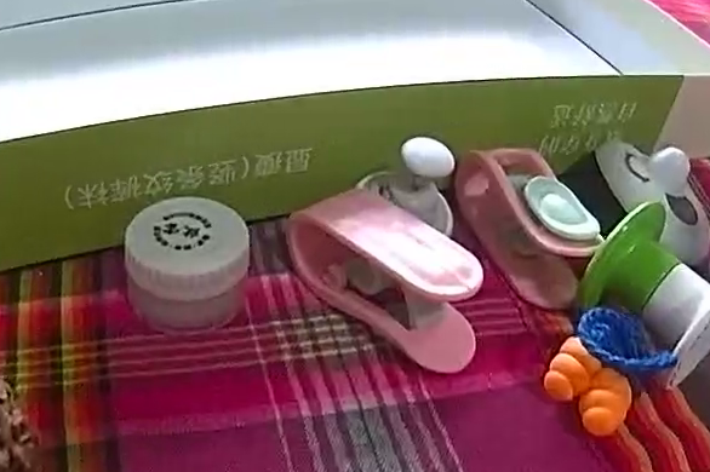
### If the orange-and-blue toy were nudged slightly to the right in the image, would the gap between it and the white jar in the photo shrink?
No

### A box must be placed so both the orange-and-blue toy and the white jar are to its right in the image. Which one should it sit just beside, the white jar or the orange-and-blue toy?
The white jar

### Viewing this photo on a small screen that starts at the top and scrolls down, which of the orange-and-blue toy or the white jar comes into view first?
The white jar

